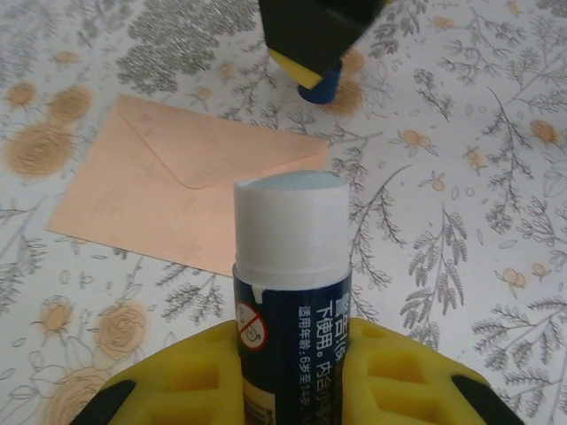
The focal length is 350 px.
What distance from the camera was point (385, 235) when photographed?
0.734 feet

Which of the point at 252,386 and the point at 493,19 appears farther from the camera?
the point at 493,19

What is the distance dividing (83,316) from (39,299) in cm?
2.9

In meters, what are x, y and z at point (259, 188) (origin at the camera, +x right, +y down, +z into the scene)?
(-0.005, -0.005, 0.063)

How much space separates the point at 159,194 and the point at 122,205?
2.4cm

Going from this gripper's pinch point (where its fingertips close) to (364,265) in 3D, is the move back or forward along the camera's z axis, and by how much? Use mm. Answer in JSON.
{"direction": "forward", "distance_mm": 122}

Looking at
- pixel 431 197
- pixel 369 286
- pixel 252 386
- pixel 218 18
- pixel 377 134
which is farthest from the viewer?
pixel 218 18

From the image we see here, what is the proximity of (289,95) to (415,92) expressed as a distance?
10.2cm

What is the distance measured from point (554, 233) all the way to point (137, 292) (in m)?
0.272

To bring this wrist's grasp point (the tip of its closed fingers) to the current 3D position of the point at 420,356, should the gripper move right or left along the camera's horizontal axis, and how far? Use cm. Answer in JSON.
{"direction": "right", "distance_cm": 2.6}

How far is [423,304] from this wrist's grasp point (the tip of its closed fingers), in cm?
14.0

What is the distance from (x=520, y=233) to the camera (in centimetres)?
22.9

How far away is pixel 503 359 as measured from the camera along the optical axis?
0.643 ft

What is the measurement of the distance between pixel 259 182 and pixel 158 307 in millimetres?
161

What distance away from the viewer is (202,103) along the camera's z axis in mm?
261

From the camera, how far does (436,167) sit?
248mm

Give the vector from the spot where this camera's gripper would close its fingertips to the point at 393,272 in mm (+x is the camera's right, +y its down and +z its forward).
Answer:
(65, 2, 121)

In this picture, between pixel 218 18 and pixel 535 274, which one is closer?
pixel 535 274

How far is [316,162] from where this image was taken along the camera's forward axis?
244 millimetres

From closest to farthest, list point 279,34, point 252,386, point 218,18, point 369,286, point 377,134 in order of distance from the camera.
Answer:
1. point 252,386
2. point 279,34
3. point 369,286
4. point 377,134
5. point 218,18

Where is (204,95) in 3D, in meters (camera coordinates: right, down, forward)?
(-0.063, -0.091, 0.264)

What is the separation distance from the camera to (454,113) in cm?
26.9

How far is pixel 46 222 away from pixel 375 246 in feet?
0.688

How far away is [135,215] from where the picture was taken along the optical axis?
0.723 ft

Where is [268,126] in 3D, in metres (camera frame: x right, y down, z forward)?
(-0.013, -0.064, 0.255)

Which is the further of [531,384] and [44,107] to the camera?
[44,107]

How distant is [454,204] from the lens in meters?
0.236
